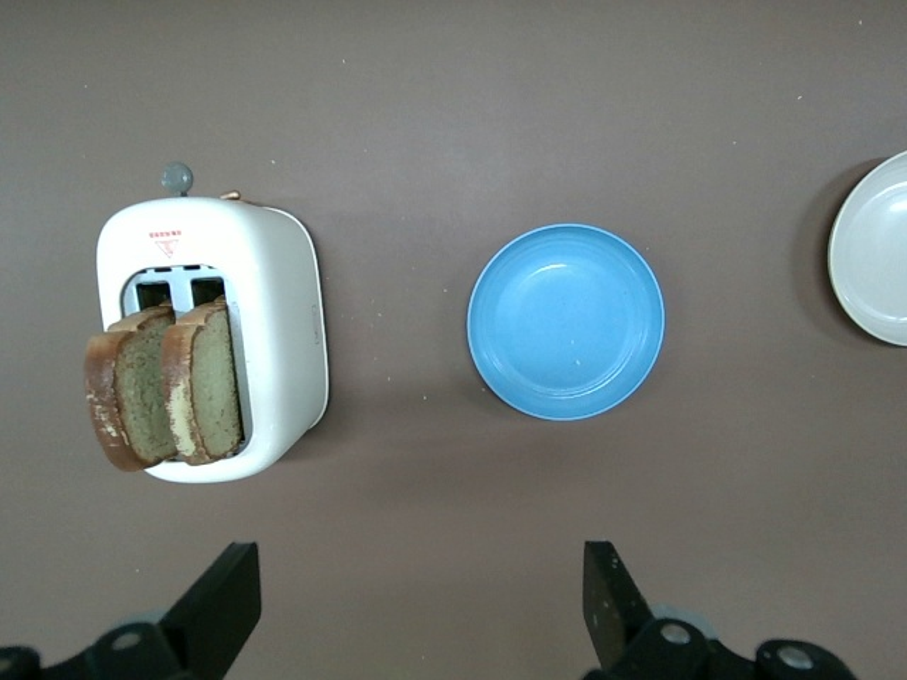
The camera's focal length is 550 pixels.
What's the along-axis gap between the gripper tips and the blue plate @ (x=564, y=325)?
40.7 centimeters.
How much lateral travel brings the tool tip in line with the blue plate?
Right: 11.9 centimeters.
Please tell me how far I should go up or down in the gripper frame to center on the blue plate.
Up: 4.8 centimeters.
